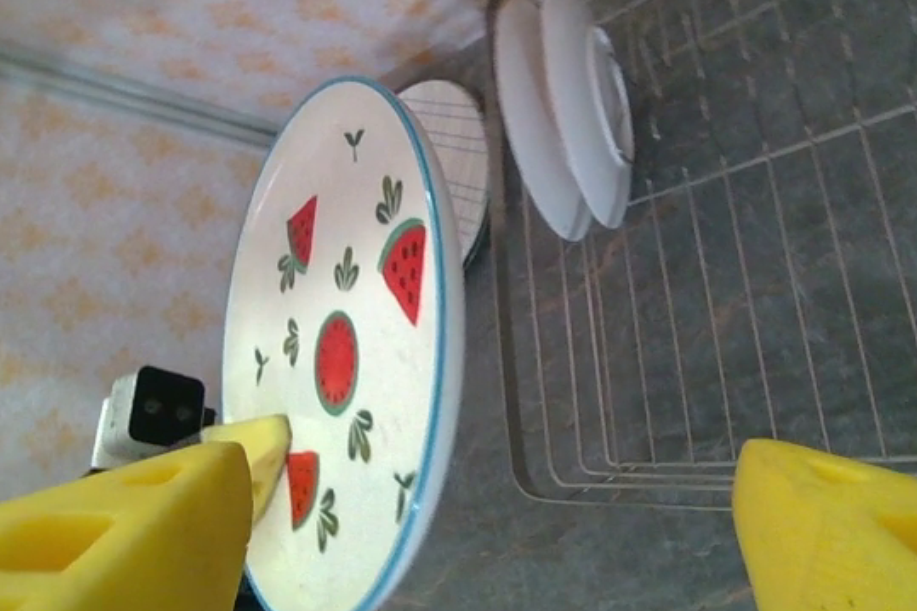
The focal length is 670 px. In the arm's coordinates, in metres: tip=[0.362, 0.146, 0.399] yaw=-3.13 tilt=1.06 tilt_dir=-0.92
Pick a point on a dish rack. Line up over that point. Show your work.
Dish rack: at (810, 279)
Where the gripper would land: right of the image
Gap right in the image ≈ -0.094 m
Gap up in the image ≈ 0.106 m
Image right, in the arm's axes = (cos(yaw), sin(yaw)) = (cos(-3.13), sin(-3.13)) = (-1.000, -0.012)
Image up, in the arm's axes = (-sin(yaw), cos(yaw)) = (0.012, -1.000)
Move = gap right × image right + gap up × image up = -0.094 × (-1.000, -0.012) + 0.106 × (0.012, -1.000) = (0.095, -0.105) m
Goal = tip + move = (0.362, 0.146) + (0.095, -0.105) = (0.457, 0.041) m
Length of the move = √(0.095² + (-0.105)²) = 0.142 m
Lined up before moving (within 0.02 m)? 0.142 ≥ 0.02, so no
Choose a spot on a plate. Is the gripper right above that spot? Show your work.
Plate: at (519, 48)
Where the gripper would land: right of the image
Gap right in the image ≈ -0.185 m
Gap up in the image ≈ 0.247 m
Image right, in the arm's axes = (cos(yaw), sin(yaw)) = (cos(-3.13), sin(-3.13)) = (-1.000, -0.012)
Image up, in the arm's axes = (-sin(yaw), cos(yaw)) = (0.012, -1.000)
Move = gap right × image right + gap up × image up = -0.185 × (-1.000, -0.012) + 0.247 × (0.012, -1.000) = (0.188, -0.245) m
Goal = tip + move = (0.362, 0.146) + (0.188, -0.245) = (0.550, -0.099) m
Length of the move = √(0.188² + (-0.245)²) = 0.309 m
Lined up (within 0.02 m)? 0.309 ≥ 0.02, so no
